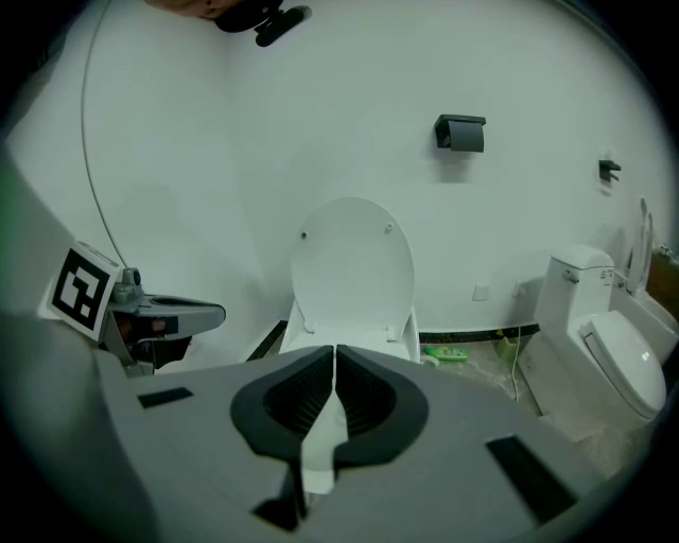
How far apart, point to point, are the lid @ (x=352, y=272) and the spot at (x=375, y=381)? A rough figure will do.

39 centimetres

how far is the spot at (x=414, y=199) from the spot at (x=388, y=312) in real life
A rough figure will do.

47 centimetres

nearer the camera? the spot at (x=280, y=181) or the lid @ (x=352, y=272)

The lid @ (x=352, y=272)

